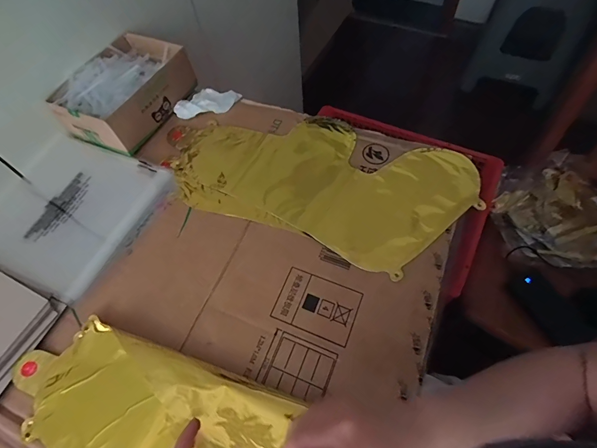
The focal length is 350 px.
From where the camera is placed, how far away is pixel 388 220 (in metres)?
0.47

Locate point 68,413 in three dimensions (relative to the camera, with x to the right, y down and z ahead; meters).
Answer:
(-0.238, 0.195, 0.362)

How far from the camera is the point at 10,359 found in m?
0.39

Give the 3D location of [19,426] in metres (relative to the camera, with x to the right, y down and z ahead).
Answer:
(-0.285, 0.207, 0.359)

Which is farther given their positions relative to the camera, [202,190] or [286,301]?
[202,190]

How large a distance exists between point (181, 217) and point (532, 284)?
2.333ft

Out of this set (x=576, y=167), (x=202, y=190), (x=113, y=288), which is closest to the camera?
(x=113, y=288)

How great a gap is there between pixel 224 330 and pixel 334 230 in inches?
7.06

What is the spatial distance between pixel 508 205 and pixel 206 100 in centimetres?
70.1

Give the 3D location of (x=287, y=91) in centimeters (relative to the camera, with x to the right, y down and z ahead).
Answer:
(-4.6, -55.0, 147.0)

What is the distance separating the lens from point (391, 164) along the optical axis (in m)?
0.50

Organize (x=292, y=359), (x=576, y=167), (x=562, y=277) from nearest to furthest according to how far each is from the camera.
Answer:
1. (x=292, y=359)
2. (x=562, y=277)
3. (x=576, y=167)

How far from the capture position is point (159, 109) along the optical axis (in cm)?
54.9

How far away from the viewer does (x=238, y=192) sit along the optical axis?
0.48 meters

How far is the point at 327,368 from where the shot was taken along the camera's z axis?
0.38m

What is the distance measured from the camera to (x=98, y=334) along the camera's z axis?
0.40 meters

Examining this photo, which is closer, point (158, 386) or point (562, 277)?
point (158, 386)

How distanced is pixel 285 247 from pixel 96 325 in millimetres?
234

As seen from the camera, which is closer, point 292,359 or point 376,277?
point 292,359

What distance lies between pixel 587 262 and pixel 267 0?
1.22 meters

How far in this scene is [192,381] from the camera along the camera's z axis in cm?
34.8

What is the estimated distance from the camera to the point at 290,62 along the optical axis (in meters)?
1.38

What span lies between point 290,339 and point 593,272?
0.73 m
